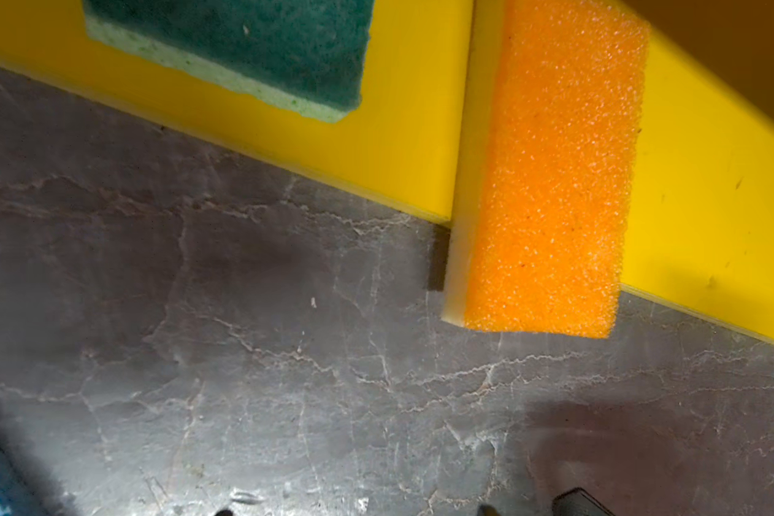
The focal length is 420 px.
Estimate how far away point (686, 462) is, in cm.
25.3
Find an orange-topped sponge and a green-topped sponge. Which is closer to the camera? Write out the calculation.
Orange-topped sponge: pixel (551, 158), depth ≈ 14.9 cm
Green-topped sponge: pixel (235, 13), depth ≈ 10.6 cm
Compare the depths: 10.6 < 14.9
Answer: green-topped sponge
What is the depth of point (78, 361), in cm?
12.5
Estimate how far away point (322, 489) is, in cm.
16.0
